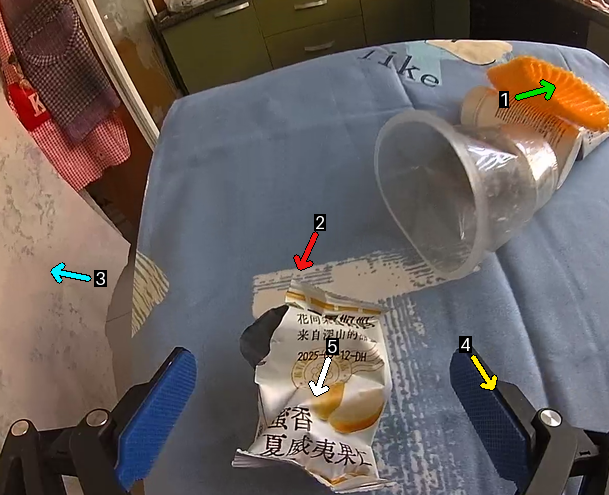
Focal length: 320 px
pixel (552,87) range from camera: 11 cm
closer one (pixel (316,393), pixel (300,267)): pixel (316,393)
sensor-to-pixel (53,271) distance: 61 cm
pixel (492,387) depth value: 7 cm
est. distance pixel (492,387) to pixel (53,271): 88 cm
